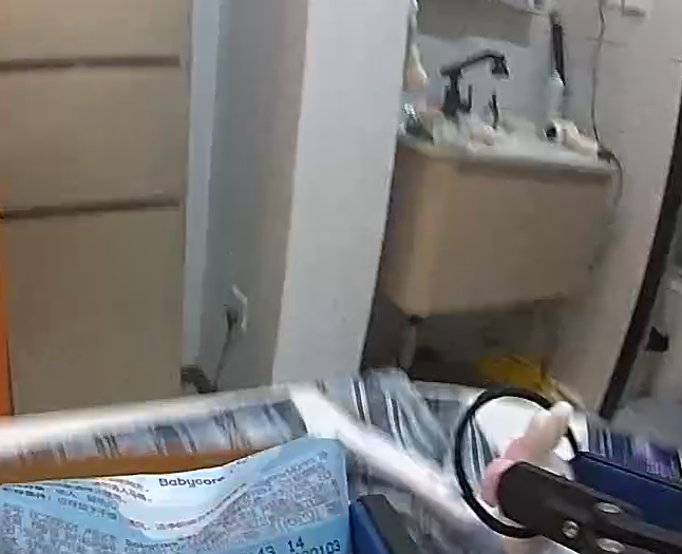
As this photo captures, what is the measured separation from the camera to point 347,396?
0.557m

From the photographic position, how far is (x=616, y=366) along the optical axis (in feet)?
6.716

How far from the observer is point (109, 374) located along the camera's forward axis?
1.162 m

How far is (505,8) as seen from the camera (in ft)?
6.442

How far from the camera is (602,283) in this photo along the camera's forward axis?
2.073m

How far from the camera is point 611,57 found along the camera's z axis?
6.339 feet

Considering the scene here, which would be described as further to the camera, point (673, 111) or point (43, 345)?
point (673, 111)

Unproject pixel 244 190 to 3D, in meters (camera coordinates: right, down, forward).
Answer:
(-0.224, -0.206, 1.522)

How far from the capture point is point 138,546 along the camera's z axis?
3.76 inches

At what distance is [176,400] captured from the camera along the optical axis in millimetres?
1269

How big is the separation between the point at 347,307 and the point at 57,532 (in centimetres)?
141.4

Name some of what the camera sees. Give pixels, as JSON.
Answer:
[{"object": "cardboard box", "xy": [93, 469]}]

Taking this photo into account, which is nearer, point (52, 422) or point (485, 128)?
point (52, 422)

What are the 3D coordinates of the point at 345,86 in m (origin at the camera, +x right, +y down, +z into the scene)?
(0.023, -0.387, 1.291)

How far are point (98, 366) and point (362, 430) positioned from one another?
0.787 m

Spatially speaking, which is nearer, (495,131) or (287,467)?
(287,467)

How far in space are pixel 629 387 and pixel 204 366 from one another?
60.18 inches

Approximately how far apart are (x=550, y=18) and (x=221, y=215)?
1379 millimetres
